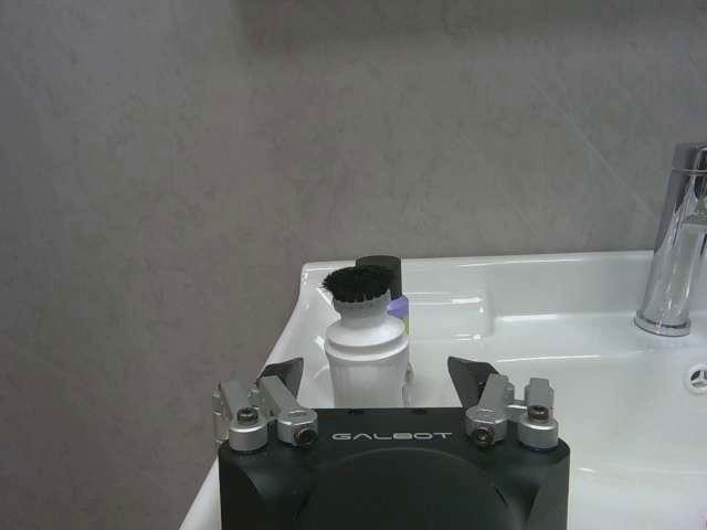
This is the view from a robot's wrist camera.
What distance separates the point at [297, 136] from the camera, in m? 0.492 m
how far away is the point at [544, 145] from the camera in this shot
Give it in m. 0.475 m
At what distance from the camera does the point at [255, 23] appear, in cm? 45.8 cm
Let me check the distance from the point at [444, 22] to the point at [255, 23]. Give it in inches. 7.8 in
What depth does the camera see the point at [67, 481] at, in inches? 26.1 in
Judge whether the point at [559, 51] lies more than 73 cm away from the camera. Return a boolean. False
